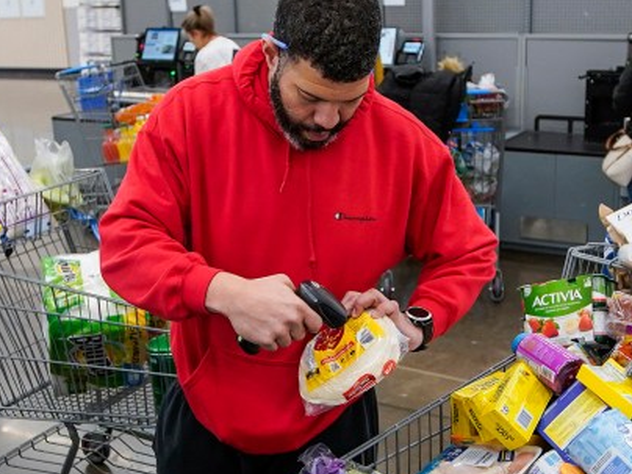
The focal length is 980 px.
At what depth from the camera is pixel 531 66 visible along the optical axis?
23.1 feet

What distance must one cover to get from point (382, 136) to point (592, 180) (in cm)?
453

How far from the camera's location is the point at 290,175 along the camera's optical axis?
176 centimetres

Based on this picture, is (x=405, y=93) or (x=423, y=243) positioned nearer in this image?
(x=423, y=243)

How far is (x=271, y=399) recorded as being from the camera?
1.83 metres

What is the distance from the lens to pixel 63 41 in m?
17.5

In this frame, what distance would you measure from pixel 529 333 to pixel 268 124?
70cm

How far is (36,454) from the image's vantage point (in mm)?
3748

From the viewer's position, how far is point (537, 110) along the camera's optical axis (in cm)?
708

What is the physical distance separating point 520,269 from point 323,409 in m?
4.44

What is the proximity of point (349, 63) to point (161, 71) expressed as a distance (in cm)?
718

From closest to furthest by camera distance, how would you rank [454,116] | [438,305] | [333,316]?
[333,316] < [438,305] < [454,116]

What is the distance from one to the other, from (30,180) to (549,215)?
3.80 meters

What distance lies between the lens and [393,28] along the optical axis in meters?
7.34

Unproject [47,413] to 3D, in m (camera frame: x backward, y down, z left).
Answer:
(-2.87, 0.53, 0.80)

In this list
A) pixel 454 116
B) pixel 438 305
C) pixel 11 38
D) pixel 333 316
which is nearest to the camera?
pixel 333 316

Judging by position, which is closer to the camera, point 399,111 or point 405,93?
point 399,111

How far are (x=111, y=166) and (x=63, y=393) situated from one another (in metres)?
4.20

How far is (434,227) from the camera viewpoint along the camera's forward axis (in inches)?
76.8

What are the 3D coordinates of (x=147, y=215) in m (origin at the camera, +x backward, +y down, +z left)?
(-1.71, -0.04, 0.29)

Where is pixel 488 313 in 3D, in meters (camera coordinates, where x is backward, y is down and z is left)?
(-5.35, 0.42, -0.94)

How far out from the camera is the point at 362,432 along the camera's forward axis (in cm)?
205
